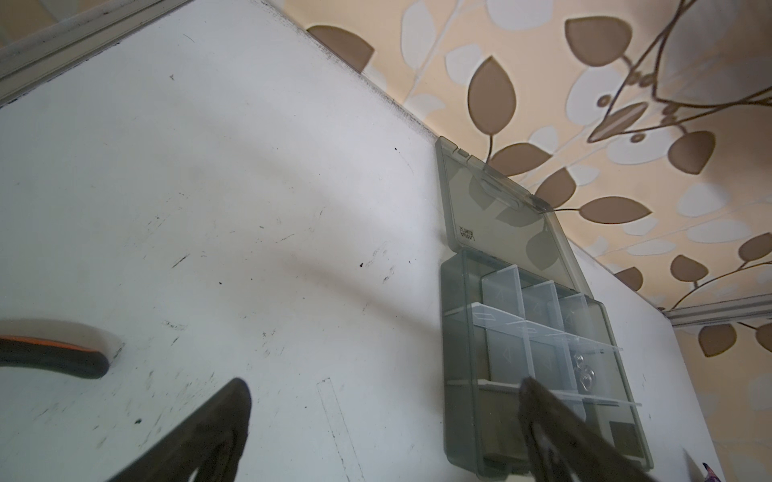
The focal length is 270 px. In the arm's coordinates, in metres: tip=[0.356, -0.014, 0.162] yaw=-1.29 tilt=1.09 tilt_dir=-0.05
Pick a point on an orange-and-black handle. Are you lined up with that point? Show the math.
Orange-and-black handle: pixel (79, 358)
Spot straight below the gripper: (282, 401)
Offset right in the picture ≈ -0.118 m
Offset up in the picture ≈ 0.019 m
Picture right, in the arm's axes = (cos(yaw), sin(yaw)) = (cos(-1.29), sin(-1.29)) = (0.277, -0.961)
Picture up, in the arm's axes = (-sin(yaw), cos(yaw)) = (0.961, 0.277)
Move = offset right * picture right + offset up * picture up = -0.118 * (0.277, -0.961) + 0.019 * (0.961, 0.277) = (-0.014, 0.119) m
Goal = tip + move = (0.356, -0.014) + (-0.014, 0.119) = (0.342, 0.105) m
Length of the move = sqrt((-0.014)^2 + 0.119^2) = 0.120 m
Lined up (within 0.02 m)? 0.120 >= 0.02, so no
